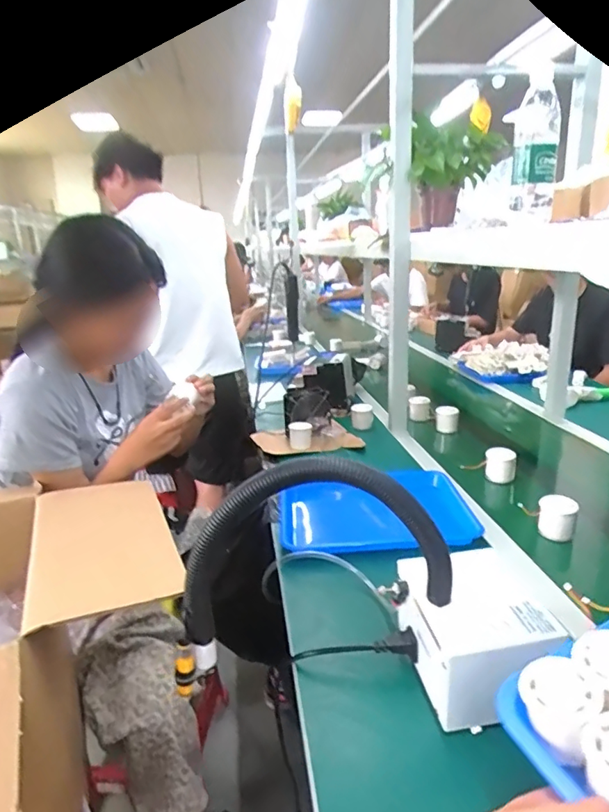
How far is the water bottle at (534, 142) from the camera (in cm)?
78.6
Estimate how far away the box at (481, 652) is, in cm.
59.1
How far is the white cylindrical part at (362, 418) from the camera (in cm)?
138.2
